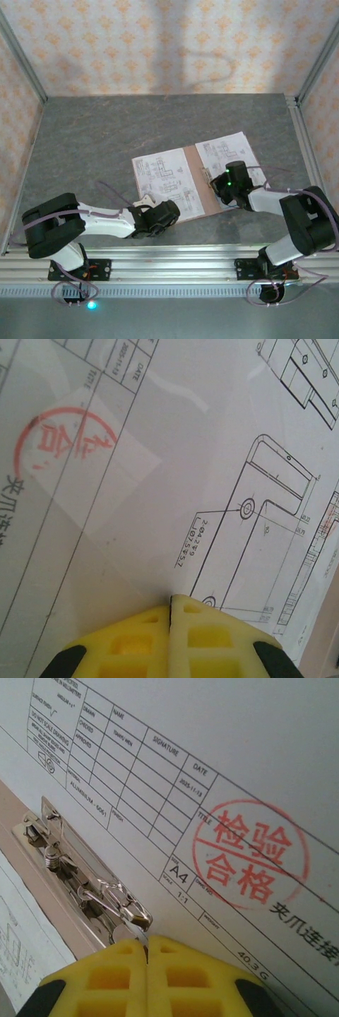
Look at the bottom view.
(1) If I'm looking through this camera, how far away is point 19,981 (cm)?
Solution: 24.2 centimeters
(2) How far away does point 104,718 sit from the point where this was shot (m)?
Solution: 0.079 meters
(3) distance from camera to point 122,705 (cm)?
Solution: 7.4 centimeters
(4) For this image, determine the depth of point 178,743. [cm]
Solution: 6.7 centimeters
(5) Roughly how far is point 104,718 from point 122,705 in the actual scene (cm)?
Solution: 0.8 centimeters
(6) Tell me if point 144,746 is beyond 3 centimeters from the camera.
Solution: Yes
